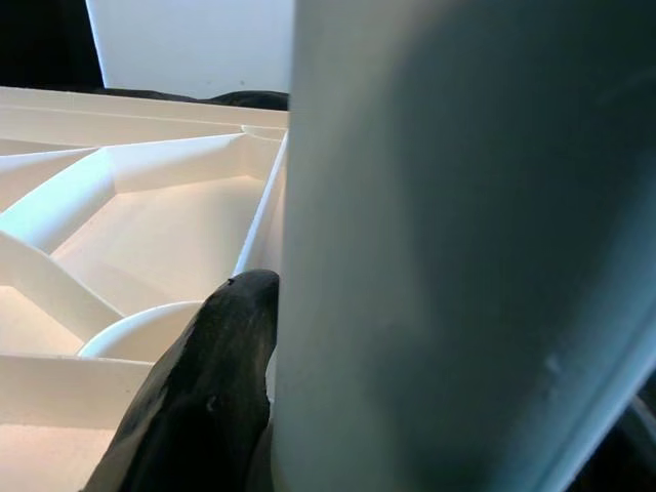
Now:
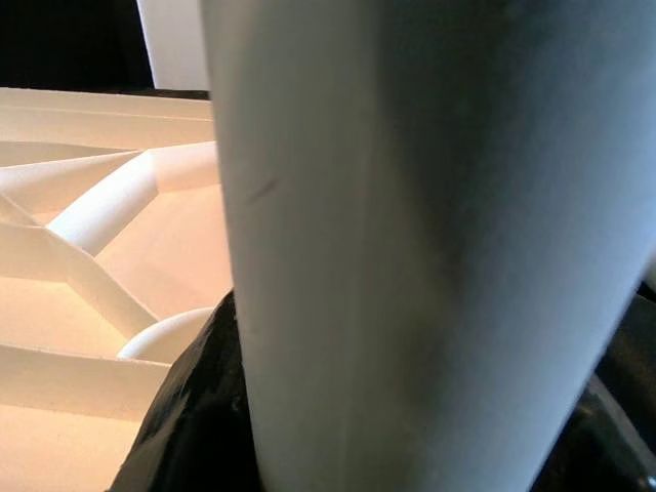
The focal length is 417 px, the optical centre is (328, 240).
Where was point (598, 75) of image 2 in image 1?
out of view
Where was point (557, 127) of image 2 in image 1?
out of view
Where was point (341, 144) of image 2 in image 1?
out of view
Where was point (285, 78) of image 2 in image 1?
out of view
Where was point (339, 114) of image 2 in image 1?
out of view
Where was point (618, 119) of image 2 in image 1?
out of view
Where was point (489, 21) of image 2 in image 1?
out of view
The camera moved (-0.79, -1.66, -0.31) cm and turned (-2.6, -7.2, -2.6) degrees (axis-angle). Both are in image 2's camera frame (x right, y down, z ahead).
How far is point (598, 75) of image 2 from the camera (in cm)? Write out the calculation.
In image 1: out of view, so can't triangulate
Estimated depth ≈ 4.0 cm
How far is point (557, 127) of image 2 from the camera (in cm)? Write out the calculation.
In image 1: out of view, so can't triangulate
Estimated depth ≈ 4.2 cm
